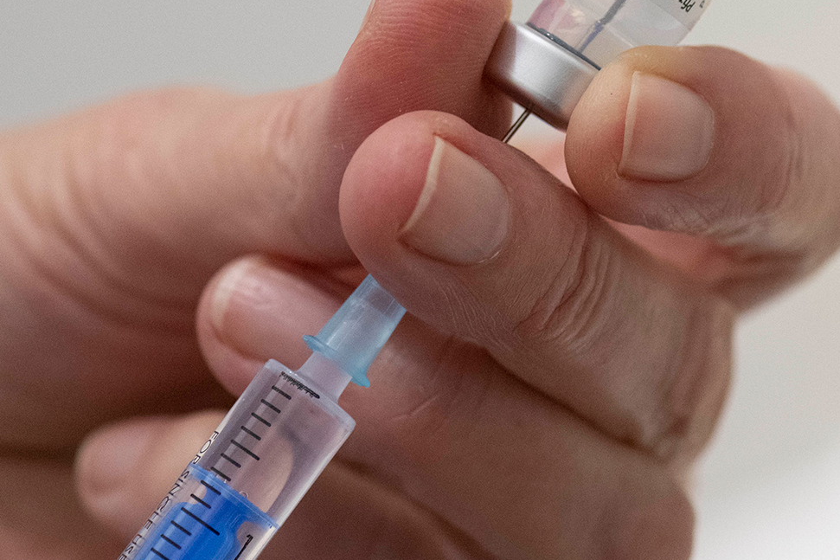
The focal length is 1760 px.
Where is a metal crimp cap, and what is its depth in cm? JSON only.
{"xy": [539, 72], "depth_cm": 18.5}
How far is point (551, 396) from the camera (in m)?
0.221
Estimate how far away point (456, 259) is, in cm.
18.5
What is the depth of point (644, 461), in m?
0.228
